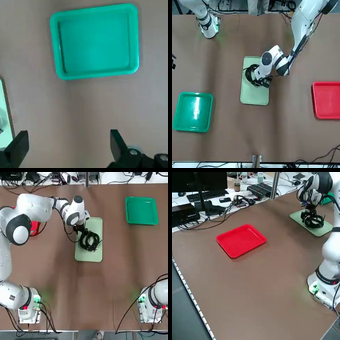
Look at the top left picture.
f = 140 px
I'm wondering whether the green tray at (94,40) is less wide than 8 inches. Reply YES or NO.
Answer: NO.
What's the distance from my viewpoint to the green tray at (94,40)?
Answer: 22.4 inches.
